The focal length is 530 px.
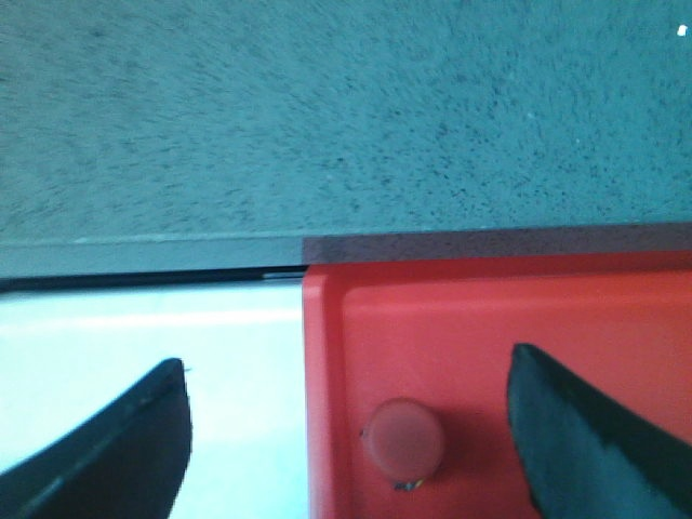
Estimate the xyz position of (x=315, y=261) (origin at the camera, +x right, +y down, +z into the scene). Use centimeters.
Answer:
(-1.6, 0.8, 30.2)

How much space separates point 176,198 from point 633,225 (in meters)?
0.234

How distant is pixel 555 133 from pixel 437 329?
0.450ft

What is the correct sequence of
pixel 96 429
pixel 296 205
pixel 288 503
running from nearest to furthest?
pixel 96 429, pixel 296 205, pixel 288 503

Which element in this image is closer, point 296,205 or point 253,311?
point 296,205

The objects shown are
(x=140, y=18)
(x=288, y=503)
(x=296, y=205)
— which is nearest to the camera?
(x=296, y=205)

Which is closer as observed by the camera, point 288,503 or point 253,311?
point 288,503

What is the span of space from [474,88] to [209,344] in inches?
8.93

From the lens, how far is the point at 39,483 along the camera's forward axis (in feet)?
0.227

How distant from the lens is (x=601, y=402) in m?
0.088

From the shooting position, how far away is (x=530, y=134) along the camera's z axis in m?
0.292

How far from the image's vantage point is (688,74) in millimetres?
305

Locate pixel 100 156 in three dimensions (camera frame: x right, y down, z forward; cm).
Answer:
(-13.2, -5.0, 29.3)

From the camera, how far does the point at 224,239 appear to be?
10.73 inches

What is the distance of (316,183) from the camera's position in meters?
0.283

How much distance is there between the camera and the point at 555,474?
0.305 ft

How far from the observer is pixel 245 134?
29.7cm

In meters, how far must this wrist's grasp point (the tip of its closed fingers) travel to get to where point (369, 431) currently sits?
0.143

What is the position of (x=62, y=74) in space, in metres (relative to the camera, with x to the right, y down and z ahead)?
(-0.165, -0.102, 0.317)

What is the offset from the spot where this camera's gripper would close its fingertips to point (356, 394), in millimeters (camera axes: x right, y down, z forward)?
(5, 59, 212)

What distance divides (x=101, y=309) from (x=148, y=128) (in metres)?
0.133

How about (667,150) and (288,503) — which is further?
(288,503)

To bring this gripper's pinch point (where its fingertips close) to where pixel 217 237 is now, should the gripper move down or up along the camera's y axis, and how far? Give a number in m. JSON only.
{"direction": "up", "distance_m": 0.037}

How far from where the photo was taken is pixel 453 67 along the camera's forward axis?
0.312 metres

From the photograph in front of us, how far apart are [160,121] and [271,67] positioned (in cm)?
7.2

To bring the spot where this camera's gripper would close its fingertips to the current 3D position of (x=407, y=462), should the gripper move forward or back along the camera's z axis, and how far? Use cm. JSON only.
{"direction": "forward", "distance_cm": 12.7}

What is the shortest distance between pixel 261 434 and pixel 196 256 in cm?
11.7
